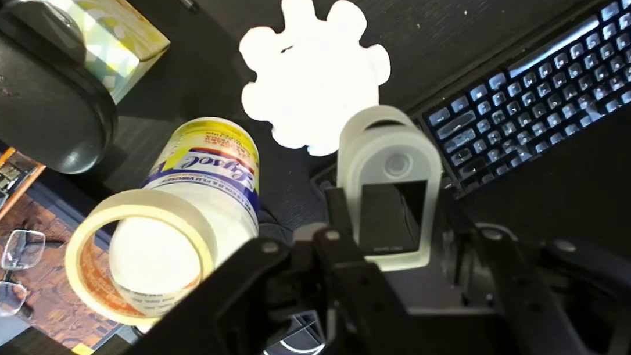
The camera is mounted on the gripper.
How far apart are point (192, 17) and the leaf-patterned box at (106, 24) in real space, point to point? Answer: 13.0 centimeters
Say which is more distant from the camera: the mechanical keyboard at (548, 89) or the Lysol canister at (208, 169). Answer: the mechanical keyboard
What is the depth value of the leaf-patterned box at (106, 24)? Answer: 32.3 centimeters
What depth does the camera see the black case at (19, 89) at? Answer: 28.8 centimeters
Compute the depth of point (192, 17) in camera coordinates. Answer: 43.9 centimeters
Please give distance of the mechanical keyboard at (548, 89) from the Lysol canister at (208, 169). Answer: 39.1 centimeters
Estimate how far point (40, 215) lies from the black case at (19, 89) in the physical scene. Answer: 20.8 centimeters
